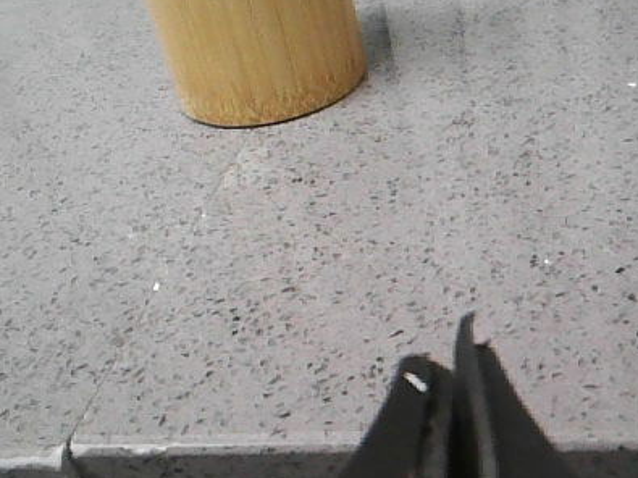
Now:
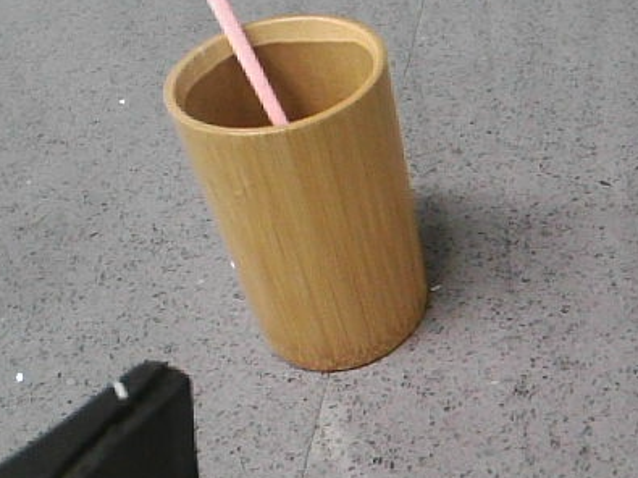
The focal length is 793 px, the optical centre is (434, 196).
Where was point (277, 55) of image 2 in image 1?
out of view
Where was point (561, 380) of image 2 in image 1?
[503, 112]
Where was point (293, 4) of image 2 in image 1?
out of view
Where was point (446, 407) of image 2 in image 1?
[377, 140]
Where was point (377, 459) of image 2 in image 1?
[296, 179]
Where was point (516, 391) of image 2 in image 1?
[453, 123]
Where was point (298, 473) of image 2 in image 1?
[206, 196]
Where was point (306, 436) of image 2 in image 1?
[219, 171]
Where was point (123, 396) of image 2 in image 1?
on the gripper
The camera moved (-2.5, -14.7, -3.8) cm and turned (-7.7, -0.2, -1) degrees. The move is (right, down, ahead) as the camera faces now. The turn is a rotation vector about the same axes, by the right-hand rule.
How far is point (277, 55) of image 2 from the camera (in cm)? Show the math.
In image 1: out of view, so can't triangulate
Depth by eye ≈ 32.7 cm
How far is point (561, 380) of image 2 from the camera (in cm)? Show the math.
In image 1: (503, 112)
Lens distortion: small
With the camera's turn undone = (503, 112) rotated by (7.7, 0.2, 1) degrees = (510, 3)
Parallax in y = 3 - 380 = -377 px
Pixels from centre = 3 - 196 = -193 px
Depth = (focal length · move down - pixels from centre · move ahead) / parallax = (793 · (-14.7) - (-193) · (-3.8)) / (-377) = (-11657.1 - 733.4) / (-377) = -12390.5 / (-377) = 32.9 cm
